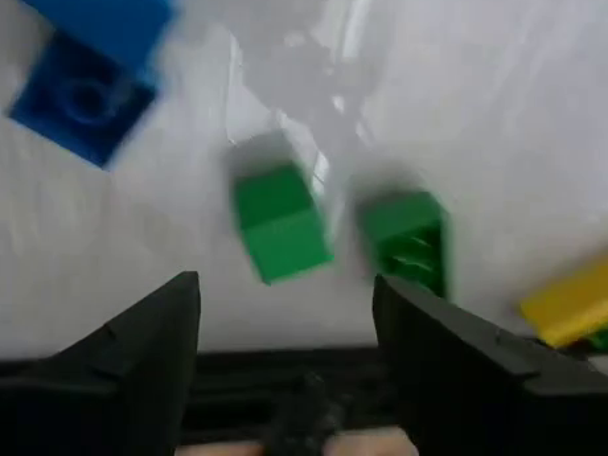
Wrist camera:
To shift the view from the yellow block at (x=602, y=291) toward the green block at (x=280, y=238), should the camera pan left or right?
left
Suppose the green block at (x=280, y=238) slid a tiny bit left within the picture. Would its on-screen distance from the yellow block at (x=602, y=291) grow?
yes
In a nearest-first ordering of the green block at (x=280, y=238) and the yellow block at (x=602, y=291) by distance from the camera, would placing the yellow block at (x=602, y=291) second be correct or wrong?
correct
